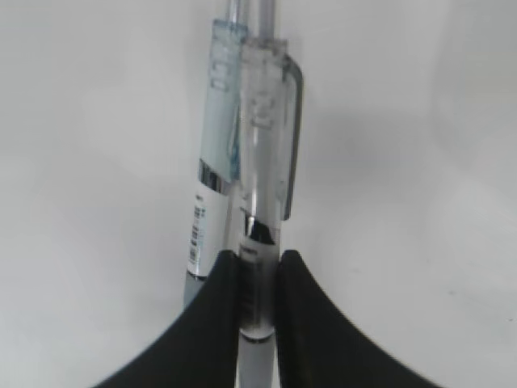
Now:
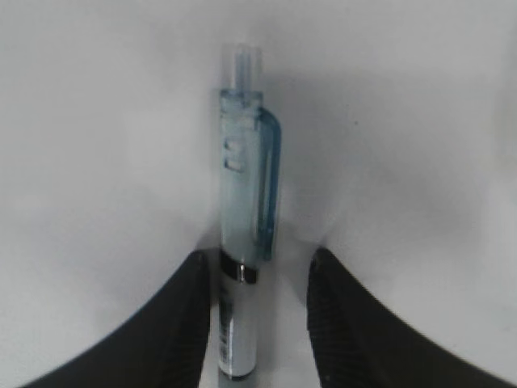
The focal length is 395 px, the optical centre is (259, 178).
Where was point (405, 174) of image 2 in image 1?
[357, 116]
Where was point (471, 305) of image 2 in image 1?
[401, 237]
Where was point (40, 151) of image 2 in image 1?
[52, 61]
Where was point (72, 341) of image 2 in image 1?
[57, 241]
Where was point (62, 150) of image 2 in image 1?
[72, 62]
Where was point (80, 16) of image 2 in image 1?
out of view
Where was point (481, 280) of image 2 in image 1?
[410, 215]
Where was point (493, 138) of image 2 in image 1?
[427, 93]
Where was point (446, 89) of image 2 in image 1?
[394, 47]
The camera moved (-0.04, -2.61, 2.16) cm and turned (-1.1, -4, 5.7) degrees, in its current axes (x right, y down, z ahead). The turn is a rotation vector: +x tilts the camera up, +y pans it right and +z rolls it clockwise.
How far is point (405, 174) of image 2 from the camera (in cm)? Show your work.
Same point in image 1: (357, 116)
Lens distortion: small
Corrected for the turn = (357, 116) rotated by (1.1, 4, -5.7) degrees = (380, 96)
Parallax in y = 96 − 174 = -78 px
Pixels from centre = 96 − 178 = -82 px
Depth = (focal length × move down − pixels from centre × move ahead) ÷ parallax = (395 × (-2.61) − (-82) × 2.16) ÷ (-78) = (-1030.95 − (-177.12)) ÷ (-78) = -853.83 ÷ (-78) = 10.9 cm
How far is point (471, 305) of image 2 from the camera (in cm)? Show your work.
Same point in image 1: (401, 237)
Lens distortion: small
Corrected for the turn = (401, 237) rotated by (1.1, 4, -5.7) degrees = (438, 215)
Parallax in y = 215 − 305 = -90 px
Pixels from centre = 215 − 178 = 37 px
Depth = (focal length × move down − pixels from centre × move ahead) ÷ parallax = (395 × (-2.61) − 37 × 2.16) ÷ (-90) = (-1030.95 − 79.92) ÷ (-90) = -1110.87 ÷ (-90) = 12.3 cm
